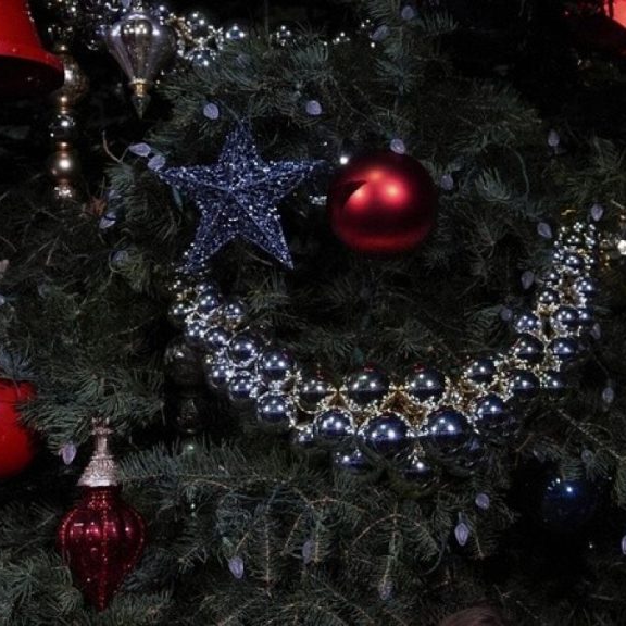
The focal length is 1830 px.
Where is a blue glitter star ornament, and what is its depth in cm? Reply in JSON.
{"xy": [238, 198], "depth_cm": 155.1}
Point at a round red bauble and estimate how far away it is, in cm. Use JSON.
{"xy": [383, 204], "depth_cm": 151.1}
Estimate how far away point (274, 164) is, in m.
1.561
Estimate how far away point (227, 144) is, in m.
1.567
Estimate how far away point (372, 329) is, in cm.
163.7
